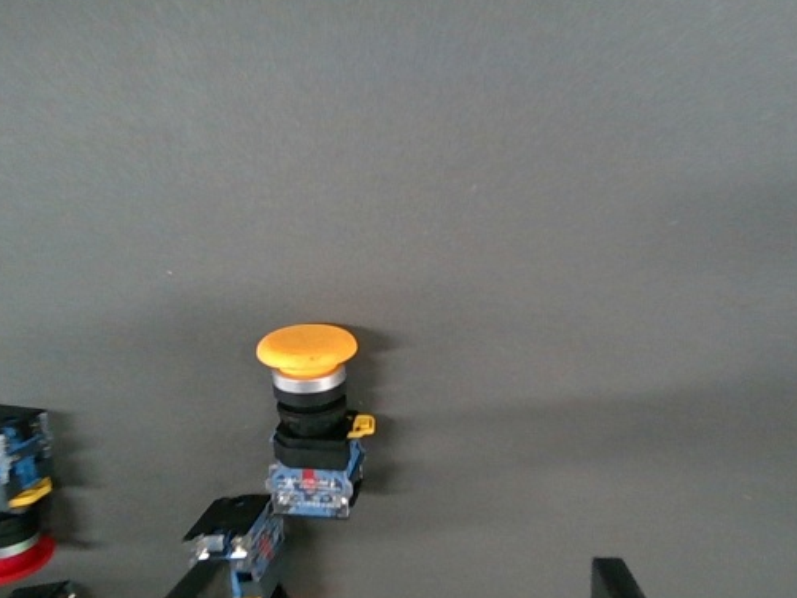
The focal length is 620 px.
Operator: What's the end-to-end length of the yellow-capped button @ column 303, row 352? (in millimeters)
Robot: Based on the photo, the length of the yellow-capped button @ column 303, row 352 is estimated at 39mm.
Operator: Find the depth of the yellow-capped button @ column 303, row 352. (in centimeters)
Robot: The yellow-capped button @ column 303, row 352 appears at a camera distance of 24.1cm.
